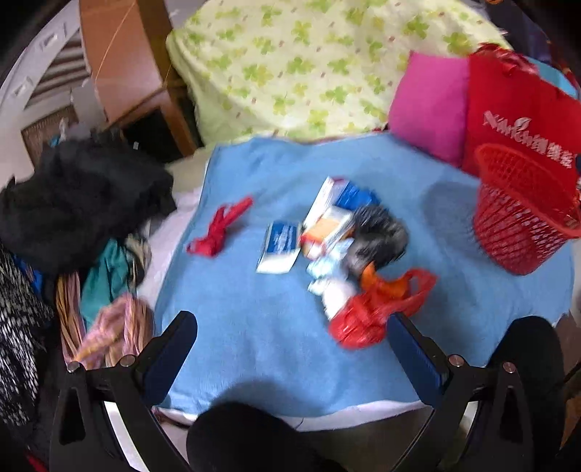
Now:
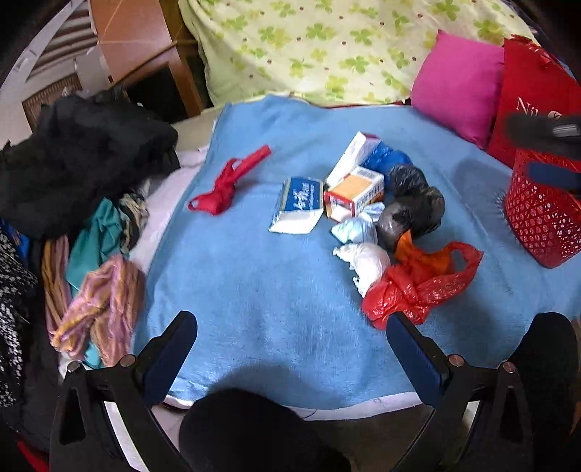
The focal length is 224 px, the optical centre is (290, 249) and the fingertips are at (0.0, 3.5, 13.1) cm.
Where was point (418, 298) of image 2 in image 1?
[374, 321]
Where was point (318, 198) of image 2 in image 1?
[295, 240]
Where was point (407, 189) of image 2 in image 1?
[371, 226]
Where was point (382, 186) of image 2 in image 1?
[351, 224]
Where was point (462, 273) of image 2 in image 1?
[414, 298]
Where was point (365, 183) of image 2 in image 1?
[334, 224]
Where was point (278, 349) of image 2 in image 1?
[267, 367]
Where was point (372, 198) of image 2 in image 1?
[342, 235]
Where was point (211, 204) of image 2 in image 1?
[206, 248]
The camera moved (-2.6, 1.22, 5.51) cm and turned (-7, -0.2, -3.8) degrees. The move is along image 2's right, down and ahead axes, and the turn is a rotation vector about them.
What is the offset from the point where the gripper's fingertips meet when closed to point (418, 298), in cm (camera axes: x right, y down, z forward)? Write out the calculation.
Match in image 1: (374, 321)
Lens distortion: too large to triangulate
Depth by eye ≈ 16.9 cm
Right of the camera ≈ 11.2 cm
Down from the camera ≈ 4.3 cm
From the fingertips = (right, down, depth) − fingertips = (11.2, 4.3, 16.9) − (0.0, 3.5, 13.1) = (11.2, 0.8, 3.8) cm
Would the fingertips close on that exact spot? no
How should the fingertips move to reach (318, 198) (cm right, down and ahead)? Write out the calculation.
Match in image 1: (295, 240)
Lens distortion: small
Without the rotation = (295, 240) rotated by (7, 0.2, 3.8) degrees = (297, 213)
Disparity in x = 297 − 318 = -21 px
Pixels from centre = 297 − 290 = 7 px
Depth = (focal length × move right − pixels from centre × move ahead) / disparity = (224 × (-2.6) − 7 × 5.51) / (-21) = (-582.4 − 38.57) / (-21) = -620.97 / (-21) = 29.6 cm
Right of the camera ≈ 3.8 cm
Down from the camera ≈ -7.0 cm
From the fingertips = (right, down, depth) − fingertips = (3.8, -7.0, 29.6) − (0.0, 3.5, 13.1) = (3.8, -10.5, 16.5) cm
Would the fingertips close on that exact spot? no
